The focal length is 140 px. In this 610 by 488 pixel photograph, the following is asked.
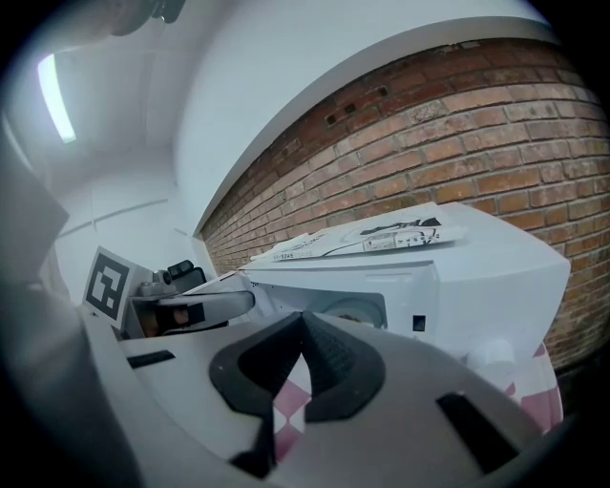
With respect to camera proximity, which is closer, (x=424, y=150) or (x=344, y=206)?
(x=424, y=150)

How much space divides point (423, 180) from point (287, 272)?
422 mm

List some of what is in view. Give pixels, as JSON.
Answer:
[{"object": "lit ceiling strip lamp", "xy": [53, 90]}]

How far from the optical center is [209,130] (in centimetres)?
66.1

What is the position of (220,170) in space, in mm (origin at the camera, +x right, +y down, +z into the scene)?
(-466, -406, 681)

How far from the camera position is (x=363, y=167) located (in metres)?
0.400

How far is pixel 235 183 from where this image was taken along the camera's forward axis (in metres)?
0.876

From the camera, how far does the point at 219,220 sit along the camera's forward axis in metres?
1.252

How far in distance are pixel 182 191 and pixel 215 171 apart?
1.423 metres

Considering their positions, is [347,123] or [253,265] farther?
[347,123]

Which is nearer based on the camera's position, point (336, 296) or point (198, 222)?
point (336, 296)

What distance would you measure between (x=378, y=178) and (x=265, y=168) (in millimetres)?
530

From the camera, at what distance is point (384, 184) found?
381 mm

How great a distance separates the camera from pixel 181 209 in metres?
1.834

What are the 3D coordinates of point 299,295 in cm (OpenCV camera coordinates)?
(-1.8, 16.0, 43.3)

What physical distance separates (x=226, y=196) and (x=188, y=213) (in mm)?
1098

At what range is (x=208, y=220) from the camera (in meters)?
1.492

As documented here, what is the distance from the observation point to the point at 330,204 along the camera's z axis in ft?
1.685
